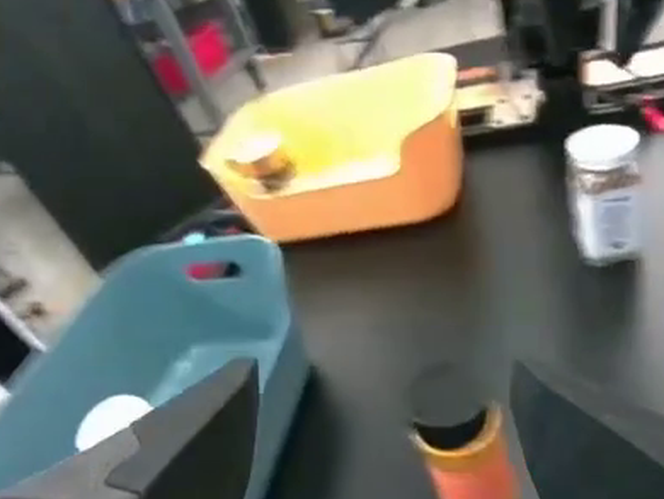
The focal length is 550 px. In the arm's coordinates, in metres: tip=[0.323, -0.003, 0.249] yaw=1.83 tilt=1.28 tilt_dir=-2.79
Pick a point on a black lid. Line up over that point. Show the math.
Black lid: at (446, 399)
Spot straight below the gripper: below the picture
Offset right in the picture ~ 0.004 m
Offset up in the picture ~ 0.115 m
Picture right, in the arm's axes = (cos(yaw), sin(yaw)) = (cos(1.83), sin(1.83)) = (-0.256, 0.967)
Picture up, in the arm's axes = (-sin(yaw), cos(yaw)) = (-0.967, -0.256)
Move = offset right * picture right + offset up * picture up = 0.004 * (-0.256, 0.967) + 0.115 * (-0.967, -0.256) = (-0.112, -0.026) m
Goal = tip + move = (0.323, -0.003) + (-0.112, -0.026) = (0.211, -0.029) m
Distance to move = sqrt((-0.112)**2 + (-0.026)**2) = 0.115 m
Lined up already (within 0.02 m)? 0.115 >= 0.02, so no
